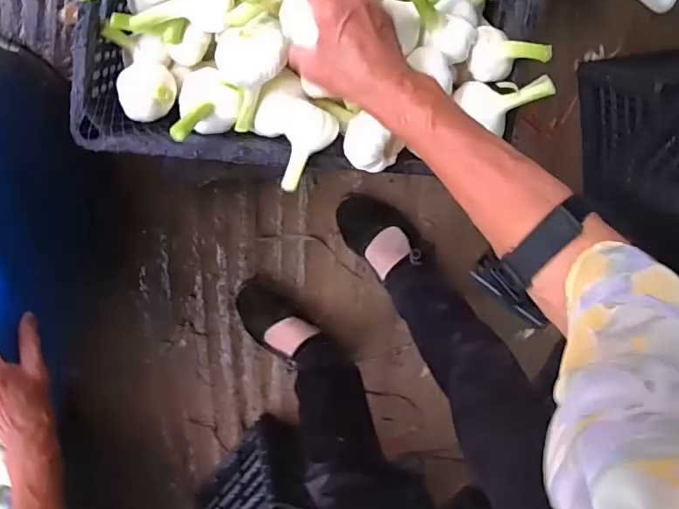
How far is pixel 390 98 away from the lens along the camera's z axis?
358 millimetres

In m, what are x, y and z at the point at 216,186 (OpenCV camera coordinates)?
(-0.194, -0.104, 0.831)

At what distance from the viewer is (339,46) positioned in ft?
1.184

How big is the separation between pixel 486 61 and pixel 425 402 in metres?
0.781

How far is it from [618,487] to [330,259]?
2.564ft

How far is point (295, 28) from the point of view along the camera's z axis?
15.12 inches

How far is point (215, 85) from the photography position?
482mm

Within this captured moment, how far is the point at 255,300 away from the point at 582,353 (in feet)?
2.219

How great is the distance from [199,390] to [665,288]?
87.4cm

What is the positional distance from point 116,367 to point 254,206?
405 mm

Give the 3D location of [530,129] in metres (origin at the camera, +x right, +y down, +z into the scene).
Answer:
(0.334, -0.217, 0.883)

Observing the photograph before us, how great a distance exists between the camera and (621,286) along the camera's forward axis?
266 millimetres

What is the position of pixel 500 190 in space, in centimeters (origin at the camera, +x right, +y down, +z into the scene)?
(10.3, -4.0, 33.1)

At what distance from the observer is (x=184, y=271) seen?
862mm

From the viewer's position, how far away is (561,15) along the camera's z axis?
2.712 feet

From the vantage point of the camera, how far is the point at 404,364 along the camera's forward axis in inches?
40.87

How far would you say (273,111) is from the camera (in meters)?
0.484
